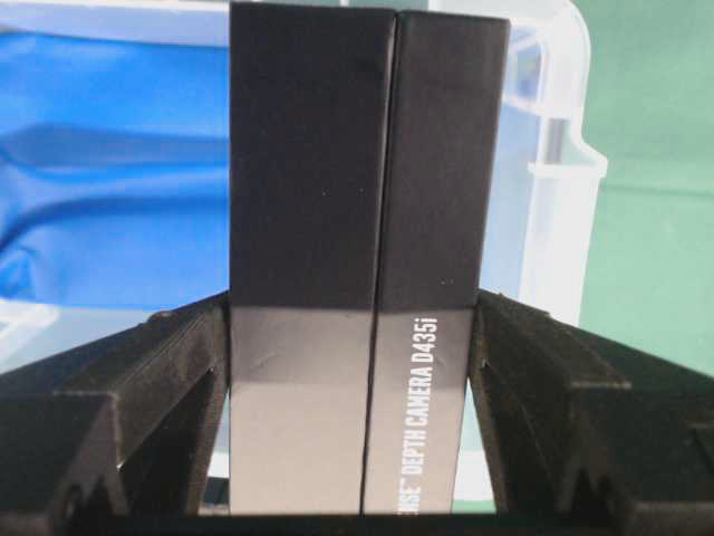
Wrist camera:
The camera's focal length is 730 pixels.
Straight-line distance, point 245,134 to point 653,131? Answer in centimetres. -> 33.7 cm
Could you figure out which of point 478,85 and point 356,405 is farther away? -> point 356,405
Looking at this photo, would you say point 653,131 is nearer to the camera than point 167,346? Answer yes or no. -> no
What depth would a depth sensor at the camera report for point 541,199? Answer in centimetres. -> 25.4 cm
Point 435,412 — depth? Answer in centimetres. -> 15.4 cm
Does point 245,134 sit beyond the 9 cm mark from the camera? Answer yes or no. -> yes
What's the as-the-crow-flies distance from point 167,346 to point 478,85? Answer in centimetres. -> 7.1 cm
